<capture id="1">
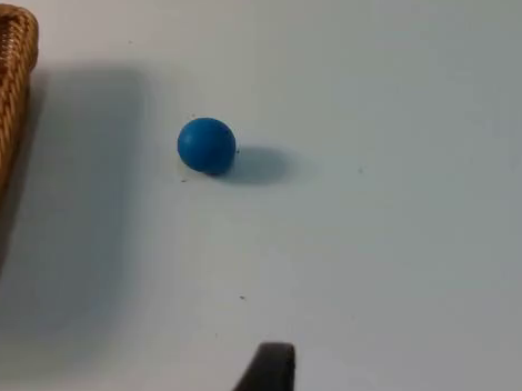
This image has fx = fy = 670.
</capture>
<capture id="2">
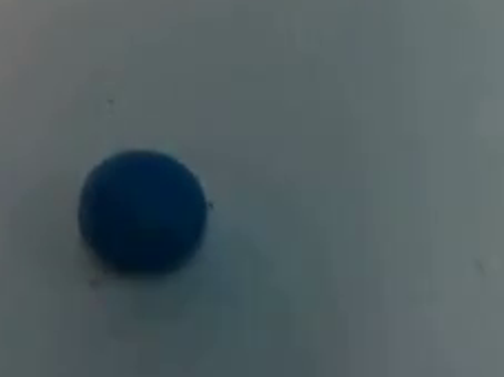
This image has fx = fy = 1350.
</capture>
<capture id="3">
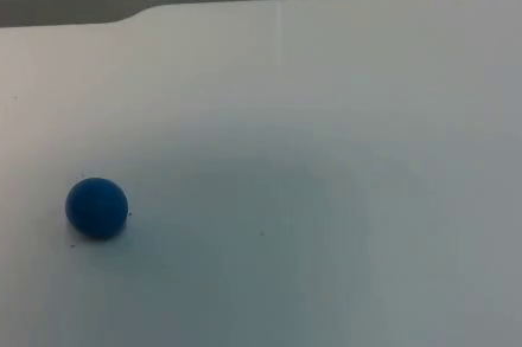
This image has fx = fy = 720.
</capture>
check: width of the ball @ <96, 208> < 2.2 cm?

No.

